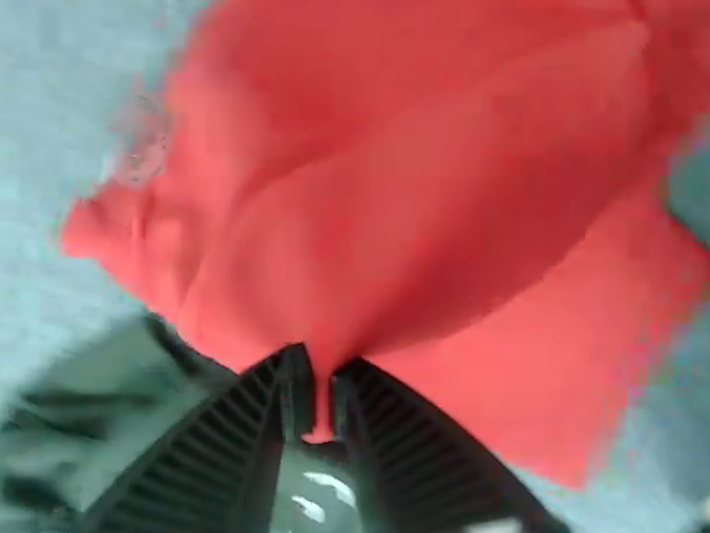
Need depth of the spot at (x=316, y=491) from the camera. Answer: around 226 mm
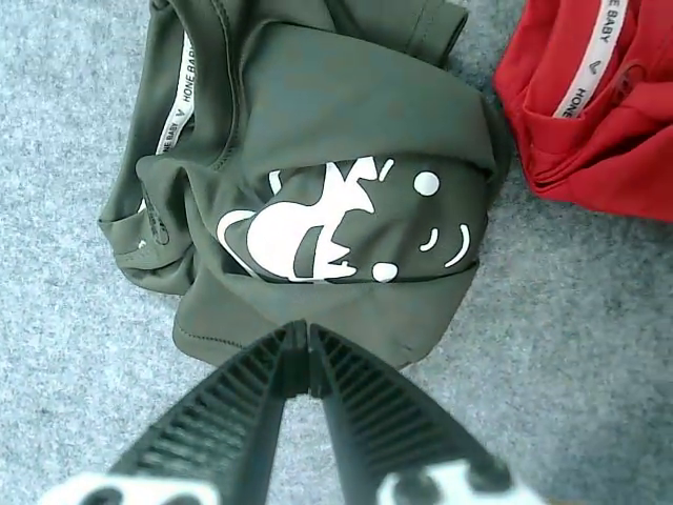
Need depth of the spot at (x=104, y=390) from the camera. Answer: around 279 mm
